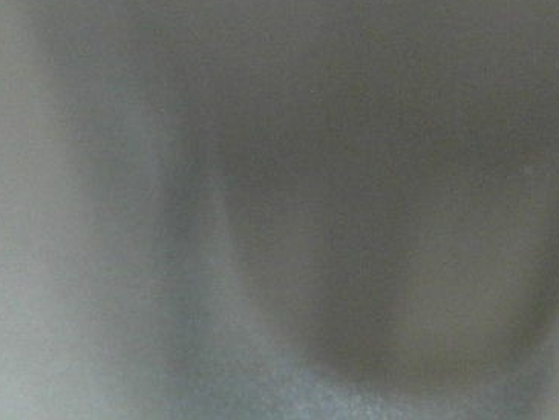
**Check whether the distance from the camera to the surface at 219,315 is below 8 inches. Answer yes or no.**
Yes.

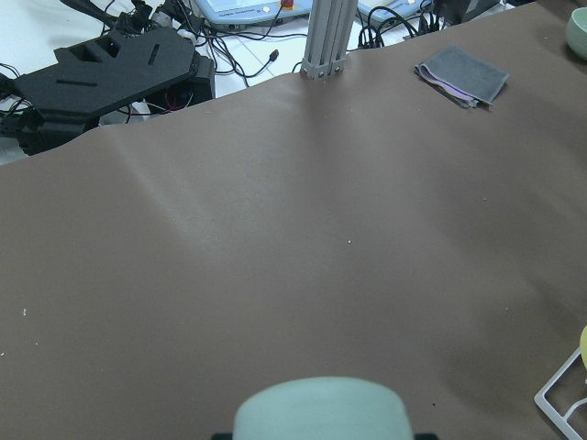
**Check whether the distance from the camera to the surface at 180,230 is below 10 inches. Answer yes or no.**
No.

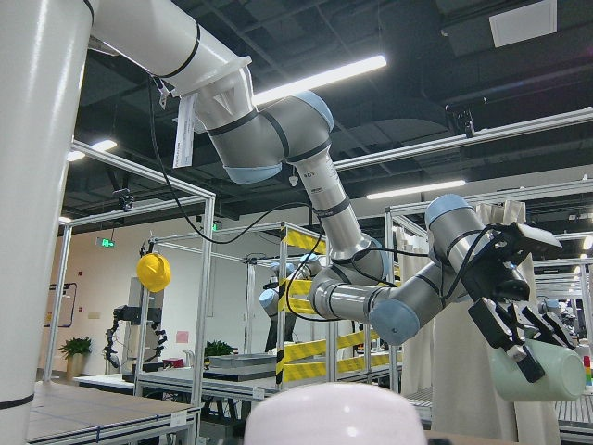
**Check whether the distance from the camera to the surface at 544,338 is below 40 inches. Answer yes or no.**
Yes.

